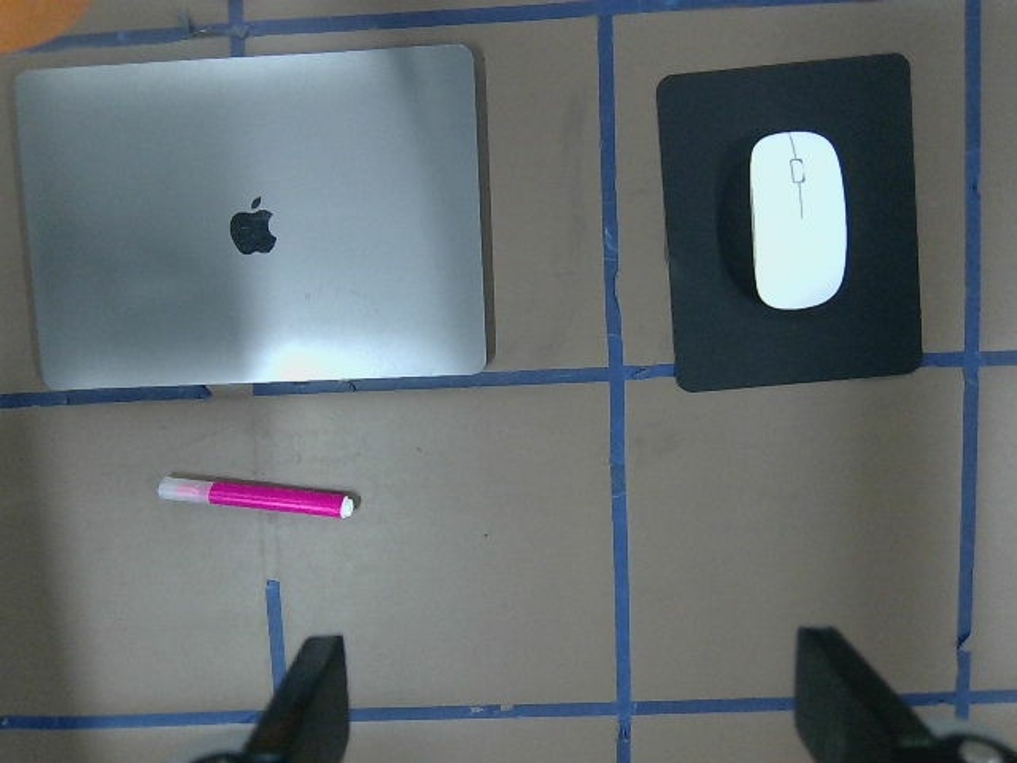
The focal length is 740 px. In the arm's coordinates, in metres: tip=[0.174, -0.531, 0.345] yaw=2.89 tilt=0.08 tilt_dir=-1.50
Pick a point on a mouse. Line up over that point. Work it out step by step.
Mouse: pixel (796, 178)
Going straight down, the gripper lands at: (546, 453)
Gap right in the picture ≈ 0.158 m
Gap up in the picture ≈ 0.173 m
Picture right, in the arm's axes = (cos(yaw), sin(yaw)) = (cos(2.89), sin(2.89)) = (-0.969, 0.249)
Picture up, in the arm's axes = (-sin(yaw), cos(yaw)) = (-0.249, -0.969)
Move = gap right * picture right + gap up * picture up = 0.158 * (-0.969, 0.249) + 0.173 * (-0.249, -0.969) = (-0.196, -0.128) m
New position = tip + move = (0.174, -0.531) + (-0.196, -0.128) = (-0.022, -0.659) m
Distance to move = sqrt((-0.196)^2 + (-0.128)^2) = 0.234 m
Already lined up (within 0.02 m)? 0.234 >= 0.02, so no
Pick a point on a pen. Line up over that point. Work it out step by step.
Pen: pixel (196, 491)
Going straight down, the gripper lands at: (546, 453)
Gap right in the picture ≈ -0.238 m
Gap up in the picture ≈ -0.022 m
Picture right, in the arm's axes = (cos(yaw), sin(yaw)) = (cos(2.89), sin(2.89)) = (-0.969, 0.249)
Picture up, in the arm's axes = (-sin(yaw), cos(yaw)) = (-0.249, -0.969)
Move = gap right * picture right + gap up * picture up = -0.238 * (-0.969, 0.249) + (-0.022) * (-0.249, -0.969) = (0.236, -0.038) m
New position = tip + move = (0.174, -0.531) + (0.236, -0.038) = (0.410, -0.569) m
Distance to move = sqrt(0.236^2 + (-0.038)^2) = 0.239 m
Already lined up (within 0.02 m)? 0.239 >= 0.02, so no
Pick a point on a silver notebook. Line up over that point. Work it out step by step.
Silver notebook: pixel (262, 218)
Going straight down, the gripper lands at: (546, 453)
Gap right in the picture ≈ -0.182 m
Gap up in the picture ≈ 0.160 m
Picture right, in the arm's axes = (cos(yaw), sin(yaw)) = (cos(2.89), sin(2.89)) = (-0.969, 0.249)
Picture up, in the arm's axes = (-sin(yaw), cos(yaw)) = (-0.249, -0.969)
Move = gap right * picture right + gap up * picture up = -0.182 * (-0.969, 0.249) + 0.160 * (-0.249, -0.969) = (0.137, -0.200) m
New position = tip + move = (0.174, -0.531) + (0.137, -0.200) = (0.311, -0.731) m
Distance to move = sqrt(0.137^2 + (-0.200)^2) = 0.242 m
Already lined up (within 0.02 m)? 0.242 >= 0.02, so no
